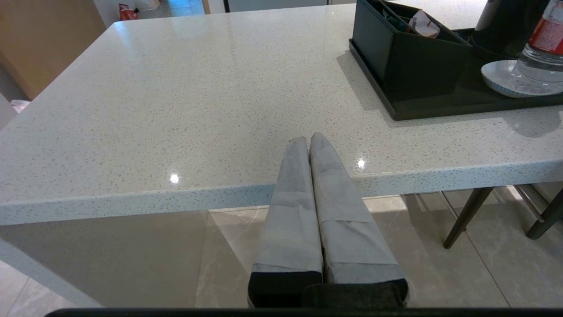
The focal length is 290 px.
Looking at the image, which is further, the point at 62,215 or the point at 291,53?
the point at 291,53

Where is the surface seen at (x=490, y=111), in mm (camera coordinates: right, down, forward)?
(284, -68, 389)

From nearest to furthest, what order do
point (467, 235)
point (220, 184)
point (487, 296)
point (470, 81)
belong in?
point (220, 184) < point (470, 81) < point (487, 296) < point (467, 235)

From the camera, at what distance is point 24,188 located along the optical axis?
332 millimetres

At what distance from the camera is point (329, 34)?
24.08 inches

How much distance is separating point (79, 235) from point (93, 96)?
239 mm

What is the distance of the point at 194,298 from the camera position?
41.77 inches

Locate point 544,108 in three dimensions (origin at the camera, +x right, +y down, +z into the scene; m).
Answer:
(0.359, -0.073, 0.390)

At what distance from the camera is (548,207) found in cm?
107.3

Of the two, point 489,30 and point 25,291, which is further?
point 25,291

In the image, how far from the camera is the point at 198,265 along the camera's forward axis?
44.49 inches

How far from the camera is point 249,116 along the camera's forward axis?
40.6 cm

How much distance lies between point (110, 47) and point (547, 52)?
76.3cm

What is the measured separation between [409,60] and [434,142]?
4.81 inches

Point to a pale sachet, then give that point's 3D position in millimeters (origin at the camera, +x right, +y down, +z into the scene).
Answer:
[423, 23], at (200, -195, 404)

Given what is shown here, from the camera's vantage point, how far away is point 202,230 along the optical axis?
1.225 metres

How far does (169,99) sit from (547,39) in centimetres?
51.9

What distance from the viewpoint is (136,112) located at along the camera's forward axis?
1.410 feet
